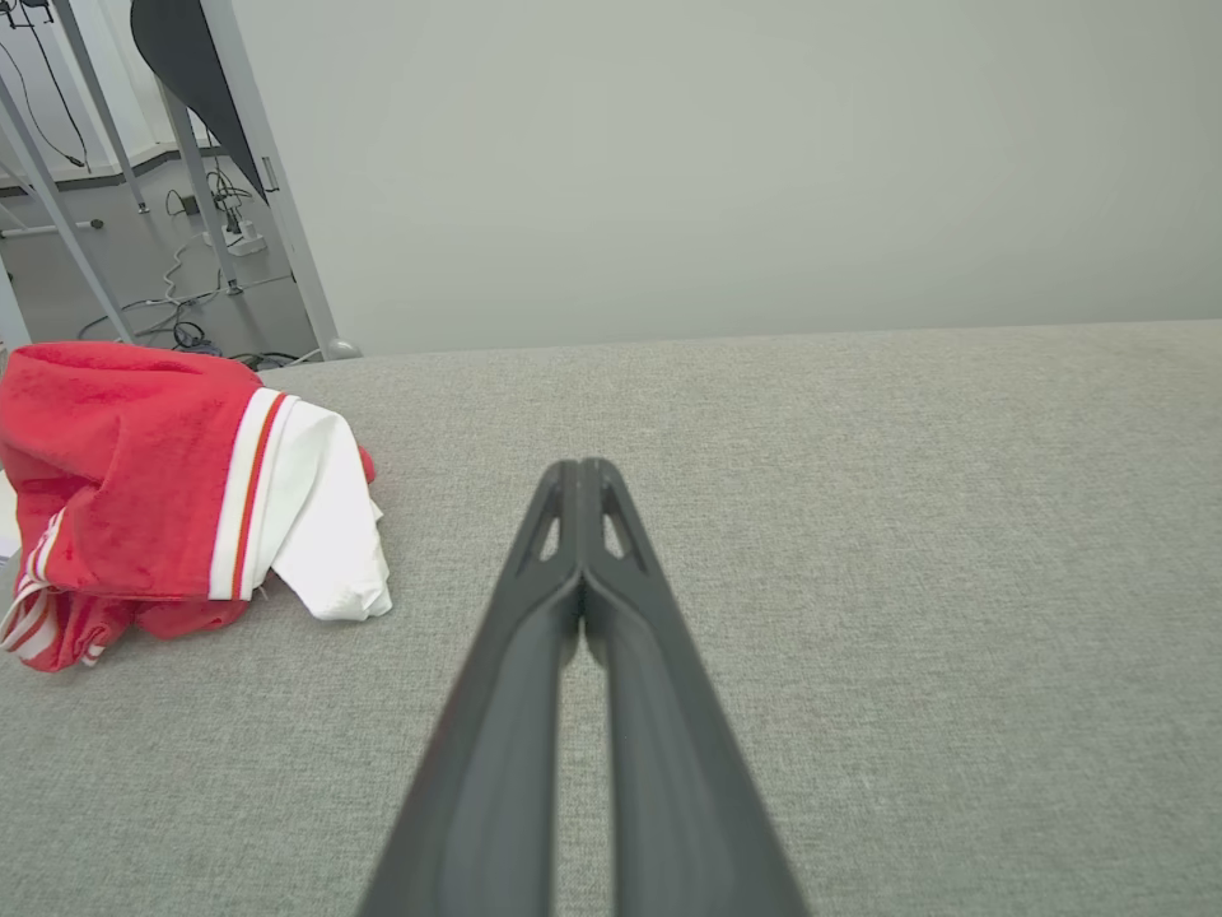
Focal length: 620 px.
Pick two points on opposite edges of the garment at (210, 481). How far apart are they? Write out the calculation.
Real span ≈ 17.3 cm
Edge pixels: (17, 511), (367, 458)
Span in pixels = sqrt((367 - 17)^2 + (511 - 458)^2) = 354 px
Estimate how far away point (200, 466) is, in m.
0.256
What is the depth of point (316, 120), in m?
0.592
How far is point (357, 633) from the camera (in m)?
0.264
